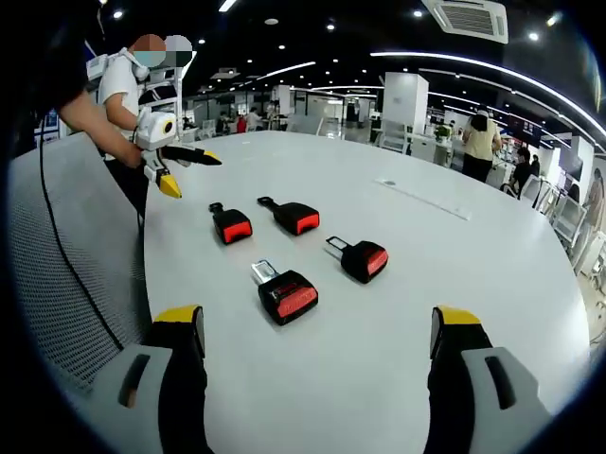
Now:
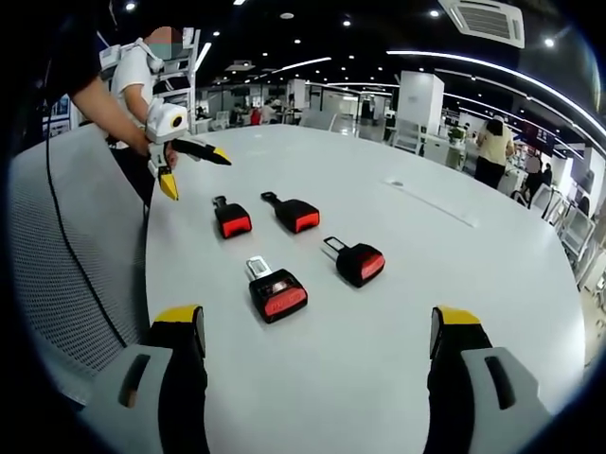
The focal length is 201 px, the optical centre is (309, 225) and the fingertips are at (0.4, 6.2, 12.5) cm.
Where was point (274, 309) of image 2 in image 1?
[287, 311]
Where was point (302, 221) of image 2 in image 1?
[303, 223]
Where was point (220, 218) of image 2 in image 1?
[219, 224]
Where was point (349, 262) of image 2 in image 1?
[354, 259]
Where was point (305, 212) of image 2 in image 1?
[305, 214]
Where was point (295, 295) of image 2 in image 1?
[307, 295]
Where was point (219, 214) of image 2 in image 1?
[218, 220]
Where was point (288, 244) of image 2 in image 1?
[290, 246]
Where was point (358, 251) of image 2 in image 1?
[361, 248]
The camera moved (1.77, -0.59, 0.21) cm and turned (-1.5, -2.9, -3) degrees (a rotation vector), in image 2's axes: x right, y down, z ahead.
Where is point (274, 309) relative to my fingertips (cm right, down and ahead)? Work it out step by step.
Match in image 1: (287, 311)
Lens distortion: small
With the camera's turn undone = (287, 311) rotated by (1.5, 2.9, 3) degrees = (293, 303)
Parallax in x = 293 - 274 = 19 px
Pixels from centre = 293 - 309 = -16 px
Depth = (focal length × move right - pixels from centre × move ahead) / parallax = (201 × 1.77 - (-16) × 0.21) / 19 = (355.77 - (-3.36)) / 19 = 359.13 / 19 = 18.9 cm
Right of the camera ≈ -3.6 cm
Down from the camera ≈ 8.5 cm
Offset = (right, down, depth) - fingertips = (-3.6, 8.5, 18.9) - (0.4, 6.2, 12.5) = (-4.0, 2.3, 6.4) cm
Would closing now pinch that exact spot? no
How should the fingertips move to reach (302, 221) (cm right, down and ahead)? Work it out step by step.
Match in image 1: (303, 223)
Lens distortion: small
With the camera's turn undone = (303, 223) rotated by (1.5, 2.9, 3) degrees = (313, 218)
Parallax in x = 313 - 302 = 11 px
Pixels from centre = 313 - 309 = 4 px
Depth = (focal length × move right - pixels from centre × move ahead) / parallax = (201 × 1.77 - 4 × 0.21) / 11 = (355.77 - 0.84) / 11 = 354.93 / 11 = 32.3 cm
Right of the camera = (x - centre x) × depth / focal length = (302 - 309) × 32.3 / 201 = -1.1 cm
Down from the camera = (y - centre y) × depth / focal length = (221 - 225) × 32.3 / 201 = -0.6 cm
Offset = (right, down, depth) - fingertips = (-1.1, -0.6, 32.3) - (0.4, 6.2, 12.5) = (-1.5, -6.8, 19.8) cm
Would closing now pinch that exact spot? no
